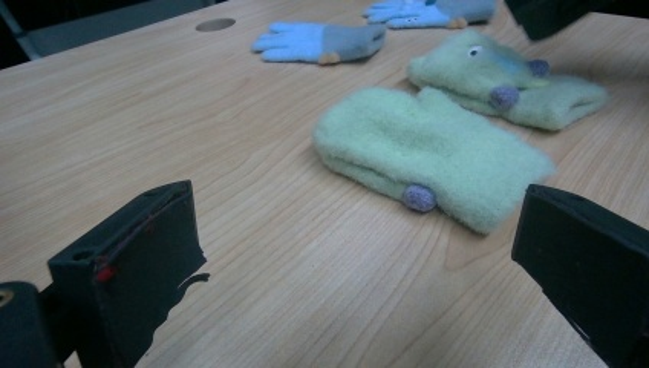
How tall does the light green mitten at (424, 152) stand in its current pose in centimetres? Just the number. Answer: 2.8
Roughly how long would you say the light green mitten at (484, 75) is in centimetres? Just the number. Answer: 10.3
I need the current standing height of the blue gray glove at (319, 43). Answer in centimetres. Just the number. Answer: 2.0
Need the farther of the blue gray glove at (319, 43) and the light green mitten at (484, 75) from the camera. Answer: blue gray glove
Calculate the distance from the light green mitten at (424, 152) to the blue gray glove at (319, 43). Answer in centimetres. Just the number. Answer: 19.0
